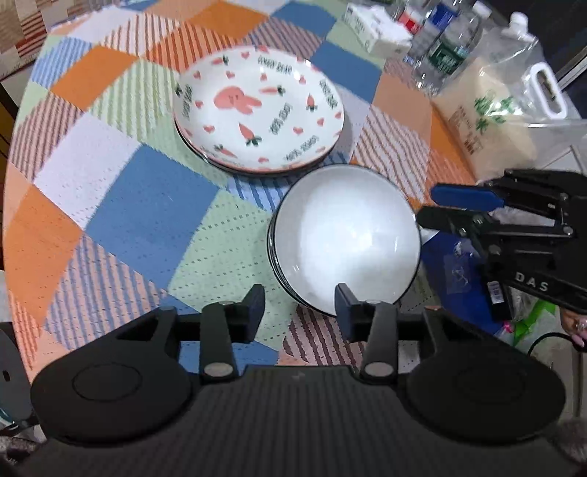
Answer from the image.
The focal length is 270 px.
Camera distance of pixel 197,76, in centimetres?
28.2 centimetres
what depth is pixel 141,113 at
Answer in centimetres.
29.1 centimetres
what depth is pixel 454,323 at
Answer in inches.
3.1 inches
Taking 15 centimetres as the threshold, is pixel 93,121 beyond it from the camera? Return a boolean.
true
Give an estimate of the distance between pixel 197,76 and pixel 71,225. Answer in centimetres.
22.9 centimetres
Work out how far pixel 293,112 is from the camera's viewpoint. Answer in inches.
12.6 inches
